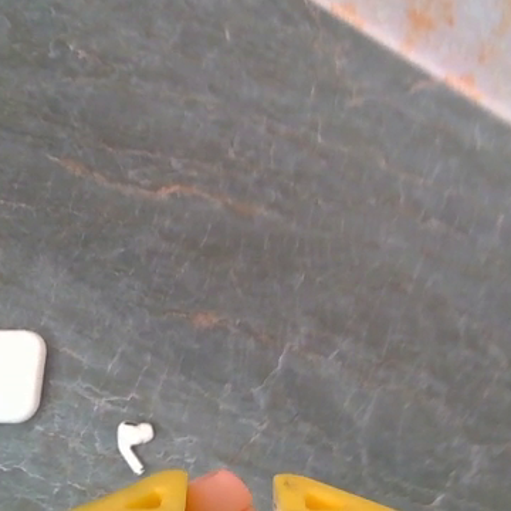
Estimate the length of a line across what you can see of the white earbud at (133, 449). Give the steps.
Actual size: about 2.8 cm
Endpoints: (132, 470), (135, 423)
Apparent size = sqrt((135 - 132)^2 + (470 - 423)^2) = 47 px
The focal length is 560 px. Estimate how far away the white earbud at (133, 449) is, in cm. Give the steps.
Depth = focal length * actual size / apparent size = 560 * 2.8 / 47 = 33.4 cm
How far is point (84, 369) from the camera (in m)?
0.370
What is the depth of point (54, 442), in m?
0.348
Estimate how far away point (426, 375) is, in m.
0.397
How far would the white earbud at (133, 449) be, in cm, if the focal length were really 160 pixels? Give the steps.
Depth = focal length * actual size / apparent size = 160 * 2.8 / 47 = 9.5 cm
